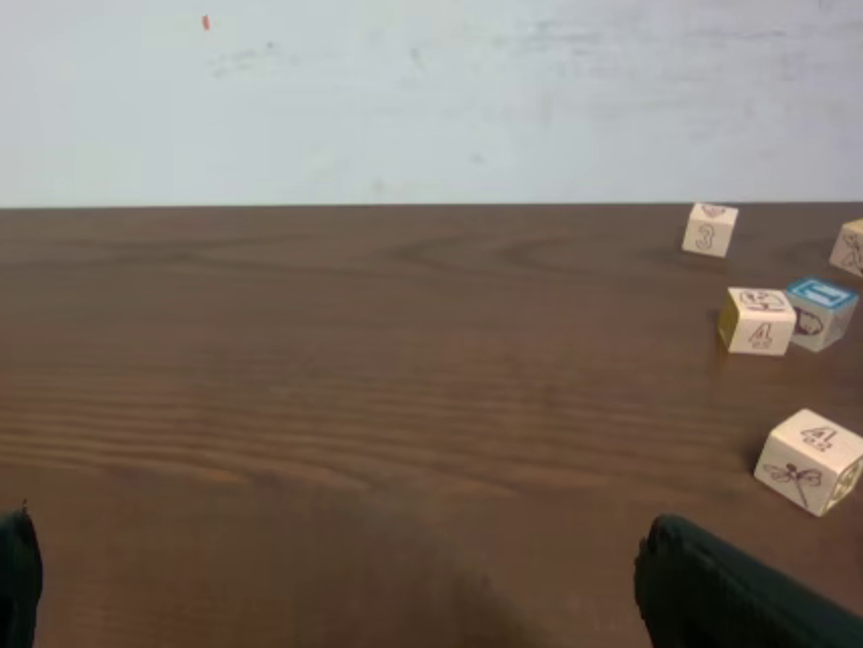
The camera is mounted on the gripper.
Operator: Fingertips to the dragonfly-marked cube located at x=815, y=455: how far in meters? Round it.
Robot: 0.28 m
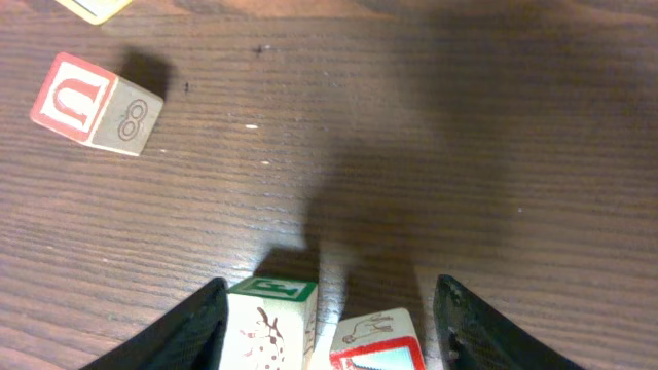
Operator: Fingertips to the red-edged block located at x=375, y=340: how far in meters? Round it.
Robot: 0.03 m
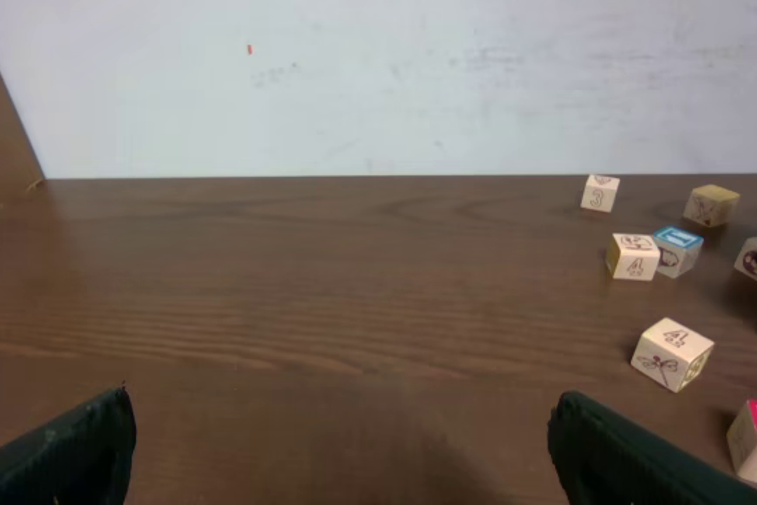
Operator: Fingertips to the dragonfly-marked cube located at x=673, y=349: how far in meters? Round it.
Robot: 0.28 m
